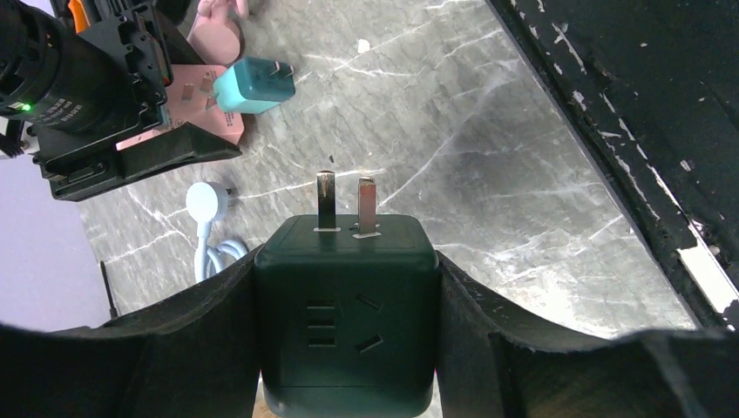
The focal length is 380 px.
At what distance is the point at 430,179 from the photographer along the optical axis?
9.07 inches

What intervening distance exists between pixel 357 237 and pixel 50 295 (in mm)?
677

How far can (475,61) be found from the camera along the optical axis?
0.662 feet

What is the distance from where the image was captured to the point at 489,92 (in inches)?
7.89

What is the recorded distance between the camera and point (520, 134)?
19.4cm

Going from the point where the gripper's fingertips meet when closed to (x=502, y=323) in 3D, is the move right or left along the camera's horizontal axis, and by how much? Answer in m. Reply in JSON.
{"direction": "right", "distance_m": 0.034}

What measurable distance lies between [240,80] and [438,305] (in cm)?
21.4

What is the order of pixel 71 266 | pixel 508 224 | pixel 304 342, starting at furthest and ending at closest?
pixel 71 266 → pixel 508 224 → pixel 304 342

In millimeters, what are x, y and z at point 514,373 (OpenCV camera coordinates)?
(25, 28, 64)

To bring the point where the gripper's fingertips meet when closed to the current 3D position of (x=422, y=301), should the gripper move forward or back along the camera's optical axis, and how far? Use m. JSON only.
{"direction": "back", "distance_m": 0.037}

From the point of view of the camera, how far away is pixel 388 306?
112 millimetres

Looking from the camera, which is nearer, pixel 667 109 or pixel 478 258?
pixel 667 109

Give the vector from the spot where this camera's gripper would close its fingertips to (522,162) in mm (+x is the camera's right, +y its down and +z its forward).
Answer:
(87, -43, 47)

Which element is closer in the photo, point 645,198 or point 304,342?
point 304,342

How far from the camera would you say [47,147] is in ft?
0.759

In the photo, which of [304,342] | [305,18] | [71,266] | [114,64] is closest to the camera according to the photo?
[304,342]

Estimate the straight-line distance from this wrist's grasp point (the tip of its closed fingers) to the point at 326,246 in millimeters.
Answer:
33

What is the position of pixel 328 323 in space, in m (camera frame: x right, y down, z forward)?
(-0.012, 0.034, 0.113)

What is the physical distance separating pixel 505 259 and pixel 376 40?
154 mm

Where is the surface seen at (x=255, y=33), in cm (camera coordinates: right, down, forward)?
(-9.1, -14.4, 30.3)

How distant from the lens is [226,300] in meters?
0.094

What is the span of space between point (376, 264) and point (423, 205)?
13.2 cm

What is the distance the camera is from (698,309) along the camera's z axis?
6.39 inches

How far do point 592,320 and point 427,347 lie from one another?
0.120 m

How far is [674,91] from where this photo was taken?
6.03 inches

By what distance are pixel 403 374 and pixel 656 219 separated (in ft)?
0.442

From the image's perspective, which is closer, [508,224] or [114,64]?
[508,224]
